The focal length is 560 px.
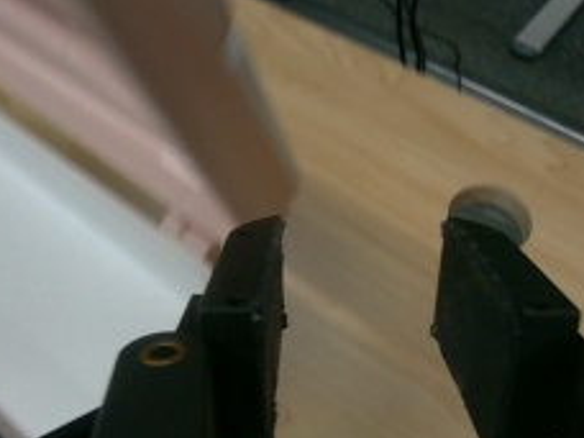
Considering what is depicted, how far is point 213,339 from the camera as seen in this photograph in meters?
0.073

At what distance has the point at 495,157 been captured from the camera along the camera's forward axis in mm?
359

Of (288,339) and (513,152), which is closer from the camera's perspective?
(288,339)

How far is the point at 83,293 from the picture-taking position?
0.193 metres

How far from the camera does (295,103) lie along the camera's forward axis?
1.285 feet

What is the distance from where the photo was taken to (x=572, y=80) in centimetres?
128.9

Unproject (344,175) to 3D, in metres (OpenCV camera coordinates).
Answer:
(0.033, -0.027, 0.354)

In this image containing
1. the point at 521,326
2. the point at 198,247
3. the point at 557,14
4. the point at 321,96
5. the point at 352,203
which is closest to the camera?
the point at 521,326

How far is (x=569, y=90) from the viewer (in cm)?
126.7

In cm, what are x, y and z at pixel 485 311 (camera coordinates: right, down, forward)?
(2.9, 1.4, 8.1)

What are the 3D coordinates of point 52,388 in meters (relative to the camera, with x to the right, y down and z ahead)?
(-0.076, 0.053, 0.175)

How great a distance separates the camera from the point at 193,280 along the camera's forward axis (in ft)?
0.579

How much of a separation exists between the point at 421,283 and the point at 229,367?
0.248 metres

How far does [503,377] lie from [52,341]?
15.5 cm

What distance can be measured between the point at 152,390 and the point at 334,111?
342mm

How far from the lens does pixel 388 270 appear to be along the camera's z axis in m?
0.313

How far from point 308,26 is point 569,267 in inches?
10.34

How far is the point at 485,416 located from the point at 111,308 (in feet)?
0.463

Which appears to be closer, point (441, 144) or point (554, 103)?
point (441, 144)

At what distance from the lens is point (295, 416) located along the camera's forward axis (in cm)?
26.8

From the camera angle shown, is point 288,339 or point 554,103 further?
point 554,103

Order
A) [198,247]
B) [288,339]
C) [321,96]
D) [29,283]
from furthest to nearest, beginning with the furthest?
1. [321,96]
2. [288,339]
3. [29,283]
4. [198,247]
